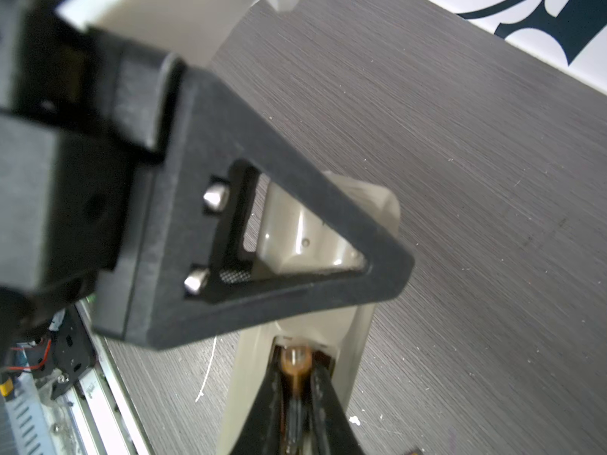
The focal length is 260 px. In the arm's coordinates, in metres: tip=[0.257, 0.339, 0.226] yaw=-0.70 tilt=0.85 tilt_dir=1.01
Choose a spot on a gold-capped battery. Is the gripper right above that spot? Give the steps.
Gold-capped battery: pixel (296, 360)
Going straight down, the gripper lands at: (295, 376)
Gap right in the image ~ 0.001 m
Gap up in the image ~ 0.006 m
Image right, in the arm's axes = (cos(yaw), sin(yaw)) = (cos(-0.70), sin(-0.70)) = (0.765, -0.644)
Image up, in the arm's axes = (-sin(yaw), cos(yaw)) = (0.644, 0.765)
Move = gap right * image right + gap up * image up = 0.001 * (0.765, -0.644) + 0.006 * (0.644, 0.765) = (0.005, 0.004) m
New position = tip + move = (0.257, 0.339) + (0.005, 0.004) = (0.262, 0.343) m
Distance to move = sqrt(0.005**2 + 0.004**2) = 0.006 m
Lined up (within 0.02 m)? 0.006 < 0.02, so yes
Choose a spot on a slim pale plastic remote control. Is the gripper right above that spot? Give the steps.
Slim pale plastic remote control: pixel (354, 347)
Going straight down, the gripper lands at: (295, 376)
Gap right in the image ~ 0.022 m
Gap up in the image ~ 0.009 m
Image right, in the arm's axes = (cos(yaw), sin(yaw)) = (cos(-0.70), sin(-0.70)) = (0.765, -0.644)
Image up, in the arm's axes = (-sin(yaw), cos(yaw)) = (0.644, 0.765)
Move = gap right * image right + gap up * image up = 0.022 * (0.765, -0.644) + 0.009 * (0.644, 0.765) = (0.023, -0.007) m
New position = tip + move = (0.257, 0.339) + (0.023, -0.007) = (0.280, 0.332) m
Distance to move = sqrt(0.023**2 + (-0.007)**2) = 0.024 m
Lined up (within 0.02 m)? 0.024 >= 0.02, so no
